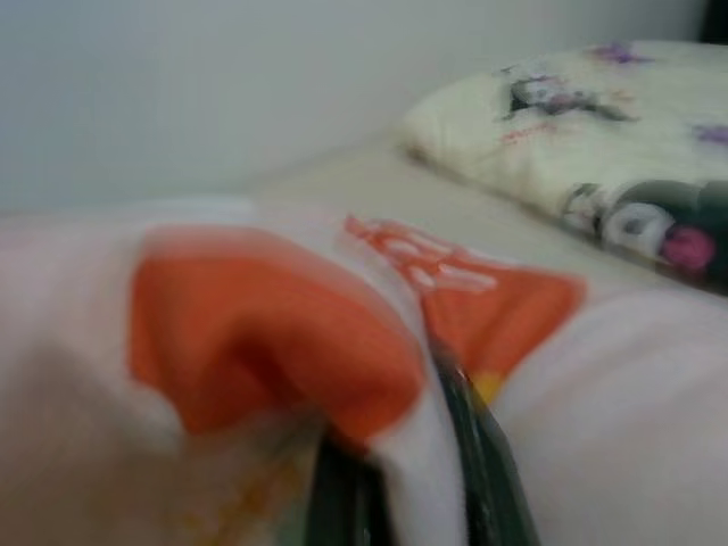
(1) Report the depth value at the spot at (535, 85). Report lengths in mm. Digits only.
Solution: 827
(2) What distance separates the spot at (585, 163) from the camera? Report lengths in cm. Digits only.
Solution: 57.4
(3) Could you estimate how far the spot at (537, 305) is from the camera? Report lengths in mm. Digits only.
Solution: 118
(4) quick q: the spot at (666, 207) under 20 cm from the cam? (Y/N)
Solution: N.
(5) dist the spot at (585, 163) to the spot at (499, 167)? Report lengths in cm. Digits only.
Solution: 11.7
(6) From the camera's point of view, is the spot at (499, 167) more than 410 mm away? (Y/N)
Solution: Y.
